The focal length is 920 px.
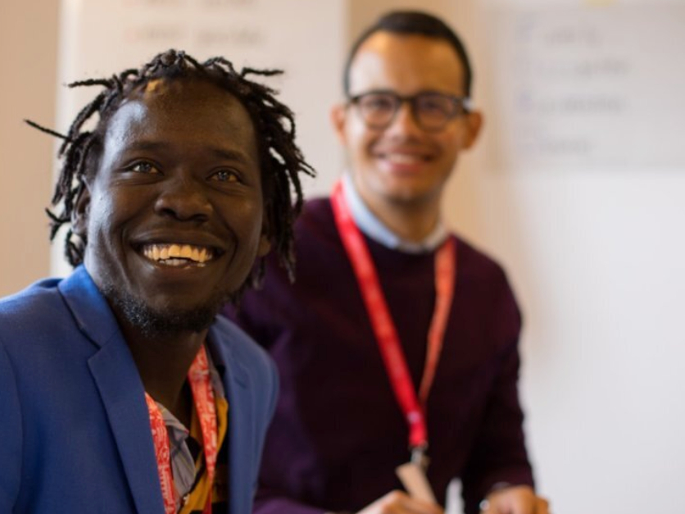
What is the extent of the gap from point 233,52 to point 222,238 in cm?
172

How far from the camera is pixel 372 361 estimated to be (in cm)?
212

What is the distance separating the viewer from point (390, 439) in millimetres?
2091

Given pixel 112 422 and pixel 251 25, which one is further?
pixel 251 25

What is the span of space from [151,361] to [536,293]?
216cm

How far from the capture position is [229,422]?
1.44 meters

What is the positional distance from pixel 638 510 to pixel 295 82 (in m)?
1.83

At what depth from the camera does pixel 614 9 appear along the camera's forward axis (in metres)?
3.18

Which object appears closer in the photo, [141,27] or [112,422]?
[112,422]

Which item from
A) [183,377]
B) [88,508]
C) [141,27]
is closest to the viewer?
[88,508]

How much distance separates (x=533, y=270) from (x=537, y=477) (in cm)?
71

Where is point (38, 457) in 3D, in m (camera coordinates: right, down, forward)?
(-0.37, 0.24, 1.10)

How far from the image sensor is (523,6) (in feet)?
10.5

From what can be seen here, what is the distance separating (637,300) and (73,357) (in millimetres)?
2427

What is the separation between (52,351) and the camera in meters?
1.15

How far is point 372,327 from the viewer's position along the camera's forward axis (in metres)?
2.15

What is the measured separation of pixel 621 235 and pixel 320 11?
4.18ft

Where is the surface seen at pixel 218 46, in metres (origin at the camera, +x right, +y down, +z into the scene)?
(-0.38, -0.65, 2.82)

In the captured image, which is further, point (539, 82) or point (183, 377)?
point (539, 82)

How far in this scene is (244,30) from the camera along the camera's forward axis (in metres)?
2.83

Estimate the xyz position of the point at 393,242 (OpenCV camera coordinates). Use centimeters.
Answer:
(12, -4, 223)

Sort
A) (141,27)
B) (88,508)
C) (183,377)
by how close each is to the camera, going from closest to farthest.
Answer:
(88,508) → (183,377) → (141,27)

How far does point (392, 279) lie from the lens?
2228 mm
